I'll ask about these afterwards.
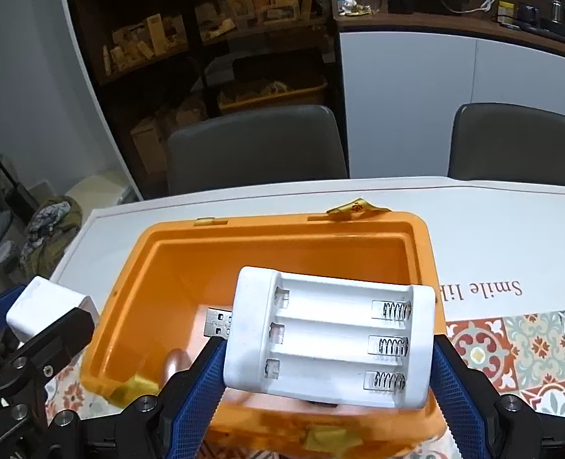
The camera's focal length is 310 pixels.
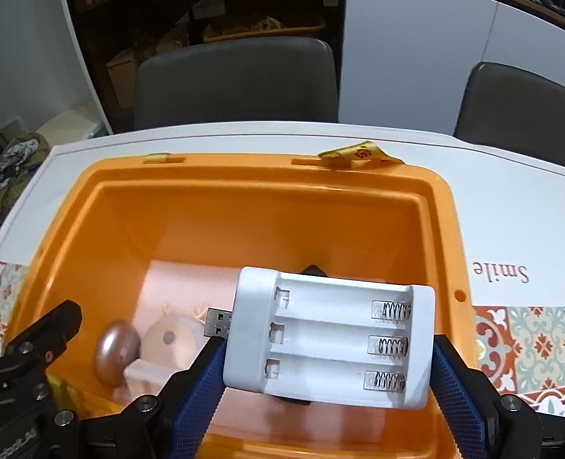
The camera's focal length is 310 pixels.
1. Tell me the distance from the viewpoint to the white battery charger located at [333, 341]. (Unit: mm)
107 mm.
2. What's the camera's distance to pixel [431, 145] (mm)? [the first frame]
880 mm.
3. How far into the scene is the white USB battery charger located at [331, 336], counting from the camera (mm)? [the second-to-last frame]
107 mm.
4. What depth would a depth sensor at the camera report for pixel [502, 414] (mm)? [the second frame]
55 mm.
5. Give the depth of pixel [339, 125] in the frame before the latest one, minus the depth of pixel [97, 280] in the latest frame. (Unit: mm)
689 mm.
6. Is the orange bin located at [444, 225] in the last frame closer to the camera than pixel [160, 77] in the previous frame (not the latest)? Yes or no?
Yes.
